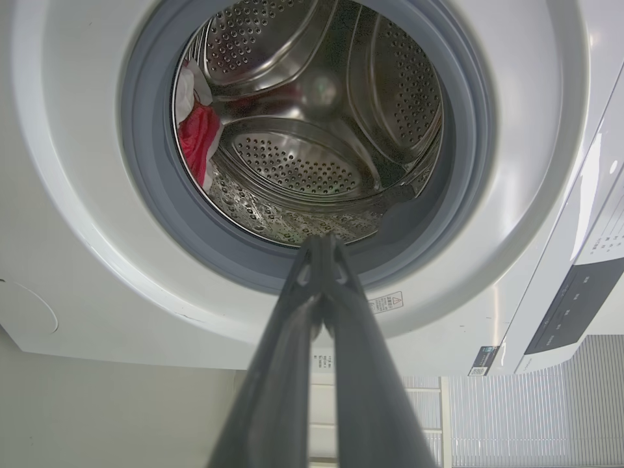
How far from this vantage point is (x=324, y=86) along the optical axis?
2.019ft

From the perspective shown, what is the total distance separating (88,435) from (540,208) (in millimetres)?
897

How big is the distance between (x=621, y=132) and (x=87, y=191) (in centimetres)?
50.8

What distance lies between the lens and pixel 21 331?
1.532 feet

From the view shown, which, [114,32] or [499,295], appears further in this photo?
[499,295]

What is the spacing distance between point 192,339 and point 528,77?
46.8 cm

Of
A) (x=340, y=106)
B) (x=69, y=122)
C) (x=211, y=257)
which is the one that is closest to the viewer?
(x=69, y=122)

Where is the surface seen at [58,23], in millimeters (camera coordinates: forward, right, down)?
(254, -205, -171)

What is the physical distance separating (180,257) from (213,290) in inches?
2.29

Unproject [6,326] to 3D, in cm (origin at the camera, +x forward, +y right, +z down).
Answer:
(46.3, -43.5, 13.2)

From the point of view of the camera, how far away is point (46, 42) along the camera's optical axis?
262 millimetres

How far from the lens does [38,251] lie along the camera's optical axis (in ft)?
1.219

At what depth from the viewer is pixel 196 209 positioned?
393mm

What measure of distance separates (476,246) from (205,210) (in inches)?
12.68

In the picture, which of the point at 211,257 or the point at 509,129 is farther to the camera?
the point at 211,257

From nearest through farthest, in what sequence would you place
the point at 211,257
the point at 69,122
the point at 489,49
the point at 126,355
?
the point at 489,49, the point at 69,122, the point at 211,257, the point at 126,355

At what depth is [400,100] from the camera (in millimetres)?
614

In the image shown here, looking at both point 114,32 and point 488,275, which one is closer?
point 114,32

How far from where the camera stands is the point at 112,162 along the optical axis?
32.3 cm

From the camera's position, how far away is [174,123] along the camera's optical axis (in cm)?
38.0

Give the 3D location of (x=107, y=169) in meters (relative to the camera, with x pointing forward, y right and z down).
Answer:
(0.327, -0.205, -0.064)

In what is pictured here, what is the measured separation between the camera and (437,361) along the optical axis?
1.385 ft

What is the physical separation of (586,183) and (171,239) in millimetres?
426
